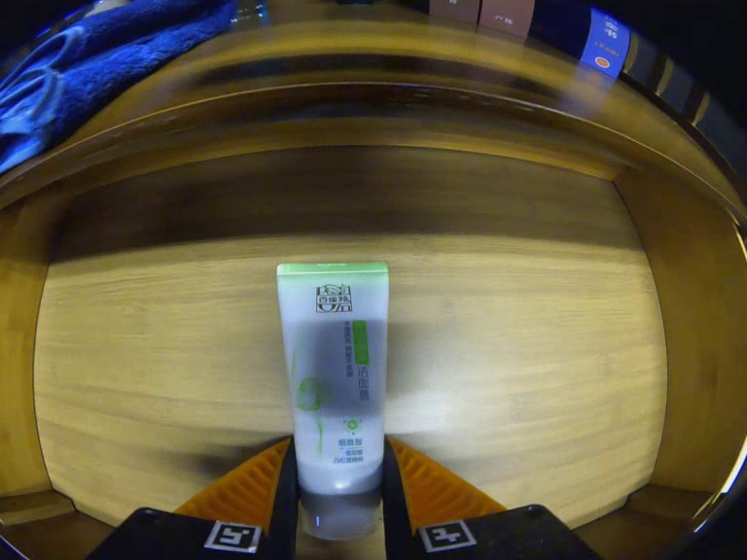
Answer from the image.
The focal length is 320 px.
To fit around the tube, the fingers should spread 4 centimeters.
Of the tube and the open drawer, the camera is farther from the open drawer.
